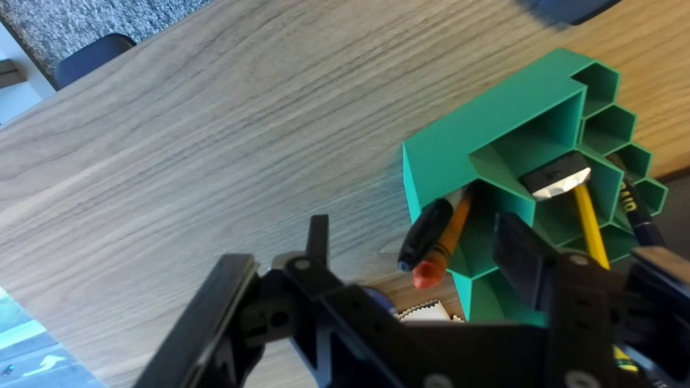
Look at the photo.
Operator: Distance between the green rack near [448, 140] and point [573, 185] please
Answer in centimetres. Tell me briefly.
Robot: Around 6.6 cm, point to point.
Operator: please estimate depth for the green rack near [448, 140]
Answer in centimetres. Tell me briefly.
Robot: I'd say 22.0 cm.
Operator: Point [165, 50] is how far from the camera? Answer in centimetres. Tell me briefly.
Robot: It's about 24.5 cm away.
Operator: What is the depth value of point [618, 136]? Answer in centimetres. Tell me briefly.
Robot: Maybe 21.4 cm.
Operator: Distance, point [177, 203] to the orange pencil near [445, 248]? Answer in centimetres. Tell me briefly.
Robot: I get 20.4 cm.
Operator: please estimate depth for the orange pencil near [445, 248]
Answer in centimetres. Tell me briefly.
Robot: It's 19.0 cm away.
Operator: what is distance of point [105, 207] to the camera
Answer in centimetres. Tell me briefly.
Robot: Point [105, 207] sits about 30.2 cm away.
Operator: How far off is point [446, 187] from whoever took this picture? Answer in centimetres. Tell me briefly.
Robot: It's about 18.7 cm away.
